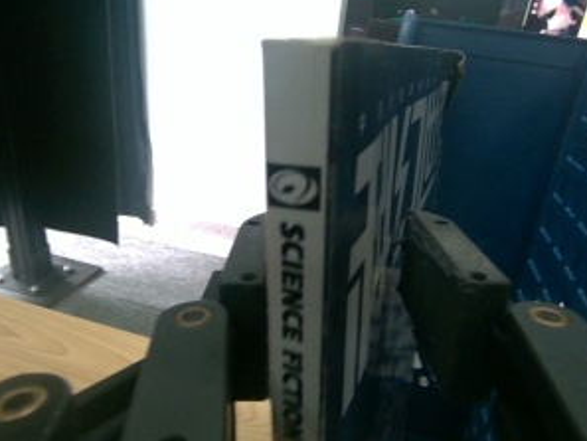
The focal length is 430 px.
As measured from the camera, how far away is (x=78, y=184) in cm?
135.7

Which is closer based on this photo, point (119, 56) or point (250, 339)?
point (250, 339)

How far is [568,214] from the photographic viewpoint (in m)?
0.171

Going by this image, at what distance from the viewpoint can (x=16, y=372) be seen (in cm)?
33.6

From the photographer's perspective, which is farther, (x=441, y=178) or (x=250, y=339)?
(x=441, y=178)

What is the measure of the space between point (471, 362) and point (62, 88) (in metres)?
1.403

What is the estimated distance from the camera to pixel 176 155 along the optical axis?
1802 mm

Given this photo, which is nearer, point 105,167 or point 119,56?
point 105,167

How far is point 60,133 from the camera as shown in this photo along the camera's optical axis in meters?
1.288

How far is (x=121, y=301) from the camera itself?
4.660ft

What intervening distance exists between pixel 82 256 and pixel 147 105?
63.7 centimetres

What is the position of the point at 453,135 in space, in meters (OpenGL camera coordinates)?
(0.083, 0.044, -0.220)

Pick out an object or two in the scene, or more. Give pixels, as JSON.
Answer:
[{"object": "science fiction paperback", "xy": [335, 212]}]

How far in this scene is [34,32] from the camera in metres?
1.171

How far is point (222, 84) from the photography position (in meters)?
1.633

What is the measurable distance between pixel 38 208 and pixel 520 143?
1501 mm

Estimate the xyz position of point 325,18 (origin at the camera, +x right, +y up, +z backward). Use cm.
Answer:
(11.0, 69.0, -146.3)

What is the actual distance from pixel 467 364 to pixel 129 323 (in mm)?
1389
